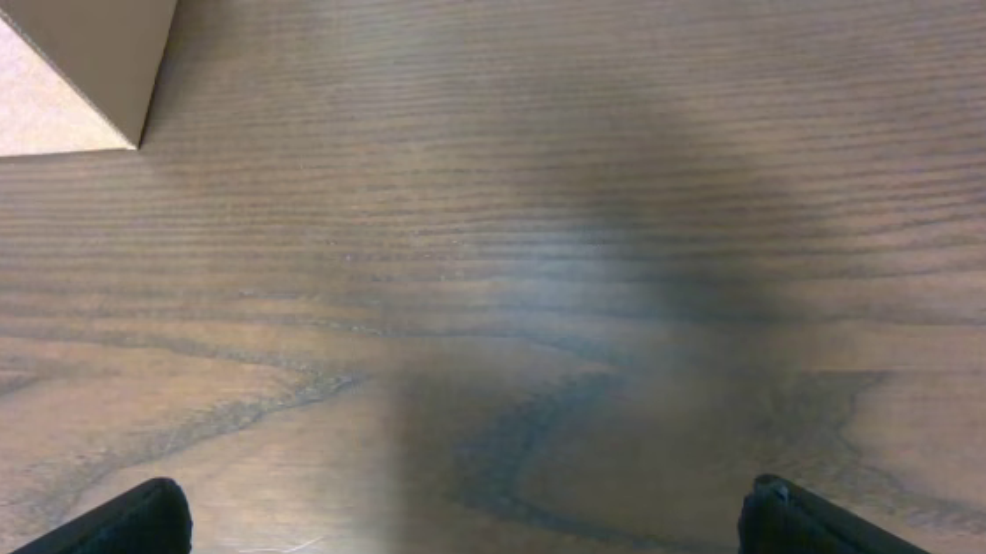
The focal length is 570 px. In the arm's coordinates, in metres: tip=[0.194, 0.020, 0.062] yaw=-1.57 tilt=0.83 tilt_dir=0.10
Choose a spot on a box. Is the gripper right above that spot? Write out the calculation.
Box: pixel (25, 72)
Going straight down, the gripper lands at: (486, 537)
Gap right in the picture ≈ -0.156 m
Gap up in the picture ≈ 0.147 m
Picture right, in the arm's axes = (cos(yaw), sin(yaw)) = (cos(-1.57), sin(-1.57)) = (0.001, -1.000)
Picture up, in the arm's axes = (-sin(yaw), cos(yaw)) = (1.000, 0.001)
Move = gap right * picture right + gap up * picture up = -0.156 * (0.001, -1.000) + 0.147 * (1.000, 0.001) = (0.147, 0.156) m
Goal = tip + move = (0.194, 0.020) + (0.147, 0.156) = (0.341, 0.176) m
Distance to move = sqrt(0.147^2 + 0.156^2) = 0.214 m
Lined up (within 0.02 m)? 0.214 >= 0.02, so no
